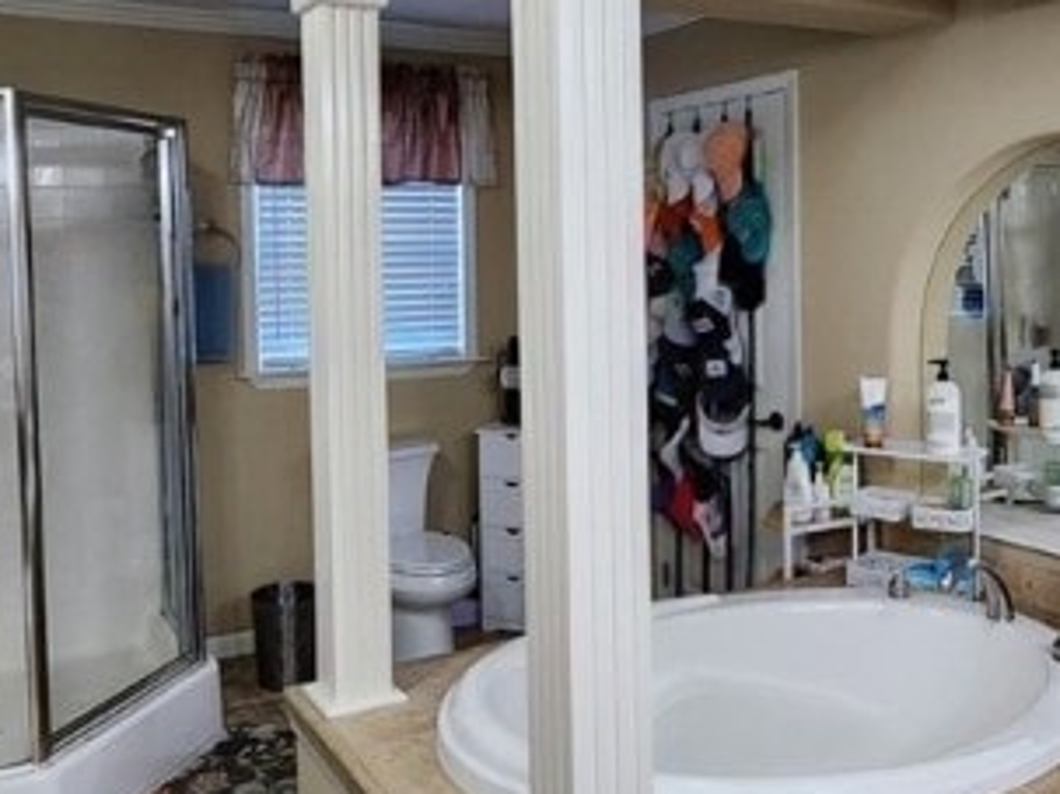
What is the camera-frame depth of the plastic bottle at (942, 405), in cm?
290.8
